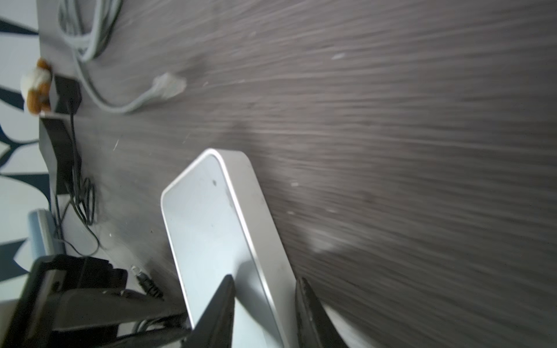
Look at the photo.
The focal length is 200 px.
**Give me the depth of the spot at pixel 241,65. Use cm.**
11.6 centimetres

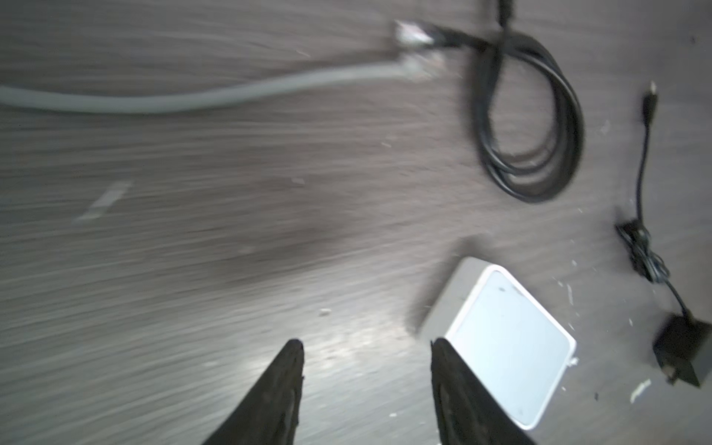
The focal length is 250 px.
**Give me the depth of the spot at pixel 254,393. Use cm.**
6.6 centimetres

